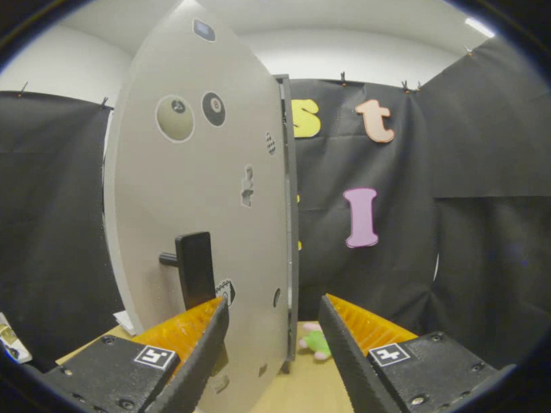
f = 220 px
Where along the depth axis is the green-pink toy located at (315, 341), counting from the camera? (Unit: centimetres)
63.5 cm

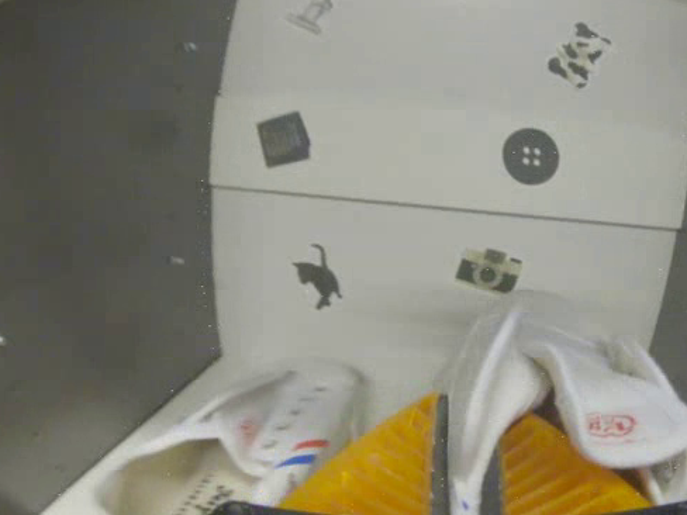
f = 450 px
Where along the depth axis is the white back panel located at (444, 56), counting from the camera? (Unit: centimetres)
27.2 cm

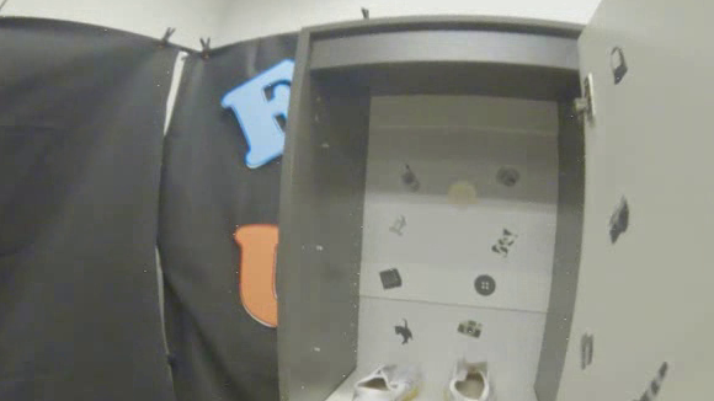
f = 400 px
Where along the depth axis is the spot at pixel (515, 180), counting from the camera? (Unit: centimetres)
68.2 cm

